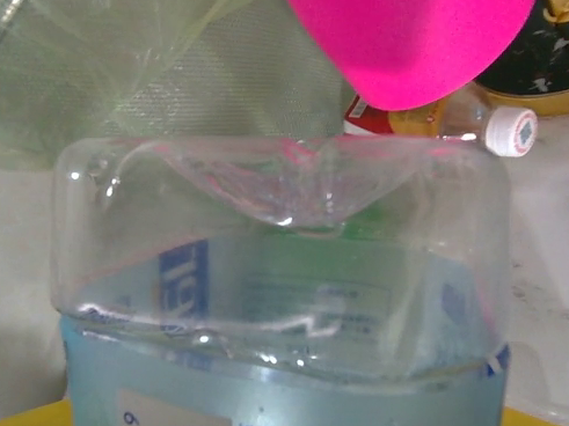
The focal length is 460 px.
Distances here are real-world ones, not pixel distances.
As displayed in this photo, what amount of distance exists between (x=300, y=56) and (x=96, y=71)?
0.508 ft

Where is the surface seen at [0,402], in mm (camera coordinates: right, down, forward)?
(-410, 273, 627)

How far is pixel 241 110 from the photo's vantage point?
0.330 m

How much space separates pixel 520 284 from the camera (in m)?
0.273

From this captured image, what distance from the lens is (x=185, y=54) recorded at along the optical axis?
0.937 ft

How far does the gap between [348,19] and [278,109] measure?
0.594 feet

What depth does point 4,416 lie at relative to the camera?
62.7cm

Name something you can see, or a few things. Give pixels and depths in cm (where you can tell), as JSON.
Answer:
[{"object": "clear soda-water bottle", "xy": [282, 335]}, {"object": "pink hourglass", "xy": [403, 22], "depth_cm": 16.5}]

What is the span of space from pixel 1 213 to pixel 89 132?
48.5 centimetres

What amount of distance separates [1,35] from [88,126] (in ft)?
0.236

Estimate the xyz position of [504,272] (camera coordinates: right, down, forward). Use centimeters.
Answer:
(13.2, 3.6, 27.5)

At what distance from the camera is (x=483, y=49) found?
0.572 ft

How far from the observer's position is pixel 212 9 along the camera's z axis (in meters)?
0.286

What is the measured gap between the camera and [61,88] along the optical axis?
26.4cm

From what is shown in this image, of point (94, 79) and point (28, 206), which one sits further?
point (28, 206)

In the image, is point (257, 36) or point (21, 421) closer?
point (21, 421)

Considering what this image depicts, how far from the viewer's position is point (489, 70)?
0.337 meters

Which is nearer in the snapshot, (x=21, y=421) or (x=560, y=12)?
(x=21, y=421)
